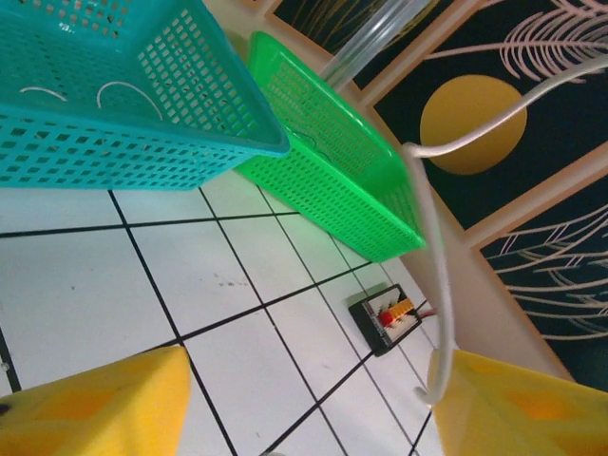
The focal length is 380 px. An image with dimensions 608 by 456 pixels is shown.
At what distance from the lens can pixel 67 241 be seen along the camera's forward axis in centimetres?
25.4

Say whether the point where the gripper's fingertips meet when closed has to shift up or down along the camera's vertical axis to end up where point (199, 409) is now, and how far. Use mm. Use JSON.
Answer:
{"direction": "down", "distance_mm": 88}

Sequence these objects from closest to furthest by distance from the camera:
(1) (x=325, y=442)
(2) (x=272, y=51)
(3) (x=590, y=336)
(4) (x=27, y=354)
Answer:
1. (4) (x=27, y=354)
2. (1) (x=325, y=442)
3. (2) (x=272, y=51)
4. (3) (x=590, y=336)

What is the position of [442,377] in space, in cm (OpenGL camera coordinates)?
(3.3, -3.5, -8.9)

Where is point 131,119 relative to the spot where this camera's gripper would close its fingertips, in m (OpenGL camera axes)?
(-0.096, 0.096, -0.113)

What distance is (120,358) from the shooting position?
23.5cm

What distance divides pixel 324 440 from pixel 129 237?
23.1cm

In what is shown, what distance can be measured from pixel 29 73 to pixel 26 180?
0.433 ft

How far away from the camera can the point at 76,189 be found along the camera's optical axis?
283mm

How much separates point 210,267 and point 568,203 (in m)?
0.585

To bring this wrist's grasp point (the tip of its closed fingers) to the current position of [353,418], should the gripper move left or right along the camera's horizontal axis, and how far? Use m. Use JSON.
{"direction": "right", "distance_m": 0.048}

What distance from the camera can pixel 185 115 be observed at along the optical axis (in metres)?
0.388

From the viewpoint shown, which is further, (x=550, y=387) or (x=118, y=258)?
(x=118, y=258)

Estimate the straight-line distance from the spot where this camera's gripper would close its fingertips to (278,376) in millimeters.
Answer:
244

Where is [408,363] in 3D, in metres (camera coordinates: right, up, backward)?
(0.140, -0.175, -0.491)

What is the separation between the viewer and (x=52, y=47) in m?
0.347

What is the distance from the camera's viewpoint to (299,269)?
1.427ft

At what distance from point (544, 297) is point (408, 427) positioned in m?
0.380

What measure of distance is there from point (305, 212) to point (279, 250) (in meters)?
0.087

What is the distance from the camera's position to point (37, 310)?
21.7 cm

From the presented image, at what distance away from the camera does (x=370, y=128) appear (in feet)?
2.182

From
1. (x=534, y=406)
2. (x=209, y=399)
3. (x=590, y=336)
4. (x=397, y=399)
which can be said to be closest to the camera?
(x=534, y=406)

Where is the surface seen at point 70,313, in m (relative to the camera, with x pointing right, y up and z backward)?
(-0.143, -0.052, -0.230)

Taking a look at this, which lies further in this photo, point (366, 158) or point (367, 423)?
point (366, 158)

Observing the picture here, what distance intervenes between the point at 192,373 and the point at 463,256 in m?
0.572

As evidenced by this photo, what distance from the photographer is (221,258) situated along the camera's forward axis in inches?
13.90

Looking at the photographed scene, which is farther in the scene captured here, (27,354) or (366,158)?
(366,158)
